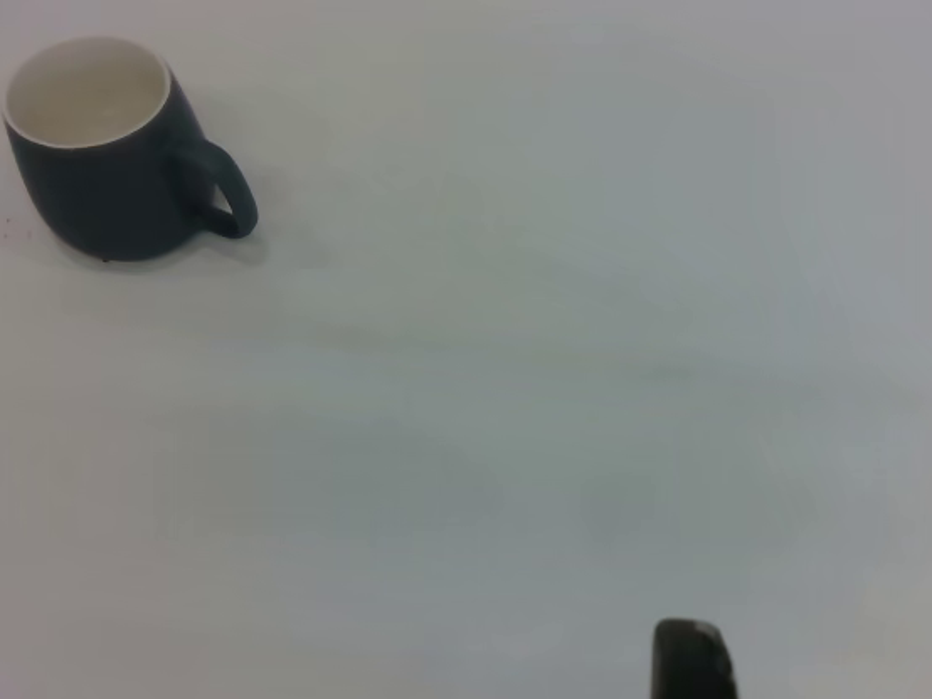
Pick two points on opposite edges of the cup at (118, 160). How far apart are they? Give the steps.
True span ≈ 9.7 cm
Edges: (40, 214), (191, 110)
Span in the image = √((191 - 40)² + (214 - 110)²) = 183 px
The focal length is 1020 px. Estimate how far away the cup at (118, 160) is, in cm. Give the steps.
Depth = focal length × true span / span in the image = 1020 × 9.7 / 183 = 54.1 cm
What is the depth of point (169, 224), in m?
0.55
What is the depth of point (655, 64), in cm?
65.6
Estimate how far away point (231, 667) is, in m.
0.46
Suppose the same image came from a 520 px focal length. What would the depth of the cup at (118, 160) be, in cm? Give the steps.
Depth = focal length × true span / span in the image = 520 × 9.7 / 183 = 27.6 cm
